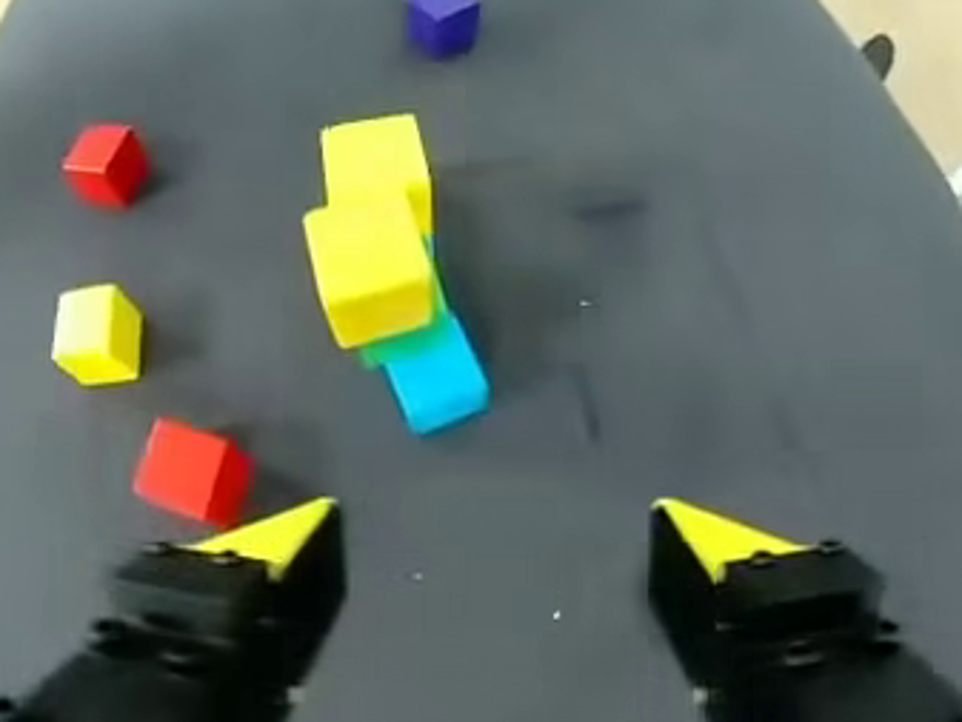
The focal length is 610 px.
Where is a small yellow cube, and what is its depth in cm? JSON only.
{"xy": [369, 155], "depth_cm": 17.1}
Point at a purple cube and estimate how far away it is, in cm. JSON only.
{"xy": [438, 15], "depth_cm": 29.8}
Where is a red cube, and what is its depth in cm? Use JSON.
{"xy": [192, 472], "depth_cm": 17.6}
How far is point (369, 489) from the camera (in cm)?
21.1
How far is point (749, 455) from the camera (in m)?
0.23
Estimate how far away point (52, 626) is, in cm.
16.1
